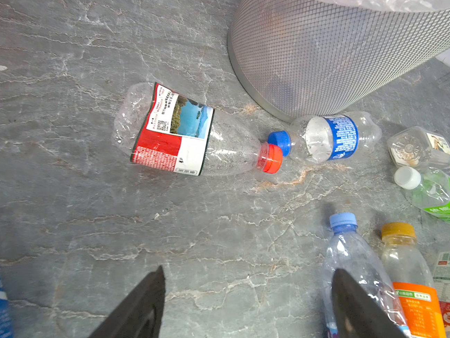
Which answer, left or right, is the mistaken side of the gripper where the blue-capped bottle located at (318, 140) sits in the camera view?
Answer:
left
If the gripper needs to retreat from the blue-capped bottle located at (318, 140), does it go right or left from the camera's viewpoint?
Answer:
left
